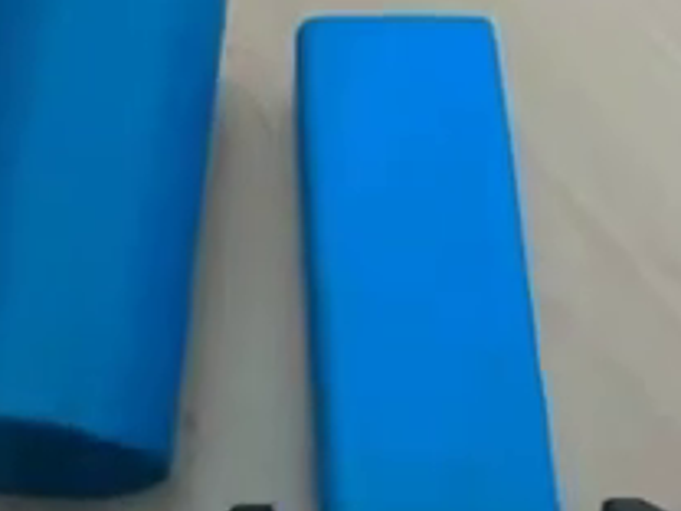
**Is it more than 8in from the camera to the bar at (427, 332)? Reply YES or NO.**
NO

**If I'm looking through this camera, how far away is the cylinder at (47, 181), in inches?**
4.0in

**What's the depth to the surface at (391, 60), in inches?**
5.0in

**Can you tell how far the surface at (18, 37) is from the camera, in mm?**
111mm

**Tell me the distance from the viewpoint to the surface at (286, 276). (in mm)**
131mm

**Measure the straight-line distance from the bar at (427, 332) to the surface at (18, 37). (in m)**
0.052m

